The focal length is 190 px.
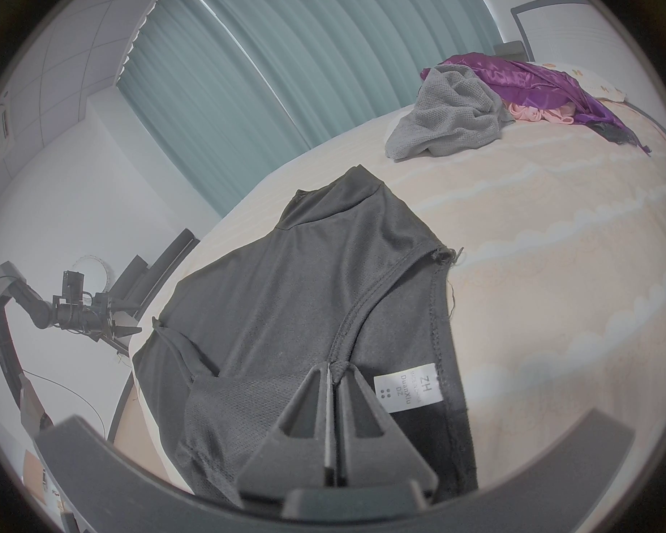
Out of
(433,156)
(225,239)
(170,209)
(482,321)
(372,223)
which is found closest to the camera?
(482,321)

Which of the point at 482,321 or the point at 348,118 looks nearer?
the point at 482,321

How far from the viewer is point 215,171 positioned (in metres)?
1.847

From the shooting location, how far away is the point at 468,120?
168mm

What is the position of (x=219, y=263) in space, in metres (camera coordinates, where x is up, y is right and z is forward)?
(0.006, -0.227, 0.338)

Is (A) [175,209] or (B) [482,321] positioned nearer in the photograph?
(B) [482,321]

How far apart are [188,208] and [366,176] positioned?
8.698 ft

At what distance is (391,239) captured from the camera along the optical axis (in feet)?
0.453

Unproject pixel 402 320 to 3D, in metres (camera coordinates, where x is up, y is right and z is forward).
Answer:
(-0.031, 0.040, 0.103)

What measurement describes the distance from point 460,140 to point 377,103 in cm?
137.4

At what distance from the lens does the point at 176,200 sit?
1825mm

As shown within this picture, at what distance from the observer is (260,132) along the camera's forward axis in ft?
4.673

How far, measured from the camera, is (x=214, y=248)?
50.8 cm

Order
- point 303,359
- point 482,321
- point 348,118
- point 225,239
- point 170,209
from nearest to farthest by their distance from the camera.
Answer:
point 482,321, point 303,359, point 225,239, point 348,118, point 170,209

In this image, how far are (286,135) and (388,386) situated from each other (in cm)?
185.5

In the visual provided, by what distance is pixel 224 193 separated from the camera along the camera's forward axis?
2088mm

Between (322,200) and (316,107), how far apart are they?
1493mm

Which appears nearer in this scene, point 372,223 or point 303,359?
point 303,359

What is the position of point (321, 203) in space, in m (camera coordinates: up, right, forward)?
(0.085, -0.016, 0.247)

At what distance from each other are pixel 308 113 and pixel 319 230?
61.89 inches

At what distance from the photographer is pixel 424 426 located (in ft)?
0.198

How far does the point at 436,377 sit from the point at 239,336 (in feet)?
0.531

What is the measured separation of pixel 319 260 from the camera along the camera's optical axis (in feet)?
0.575
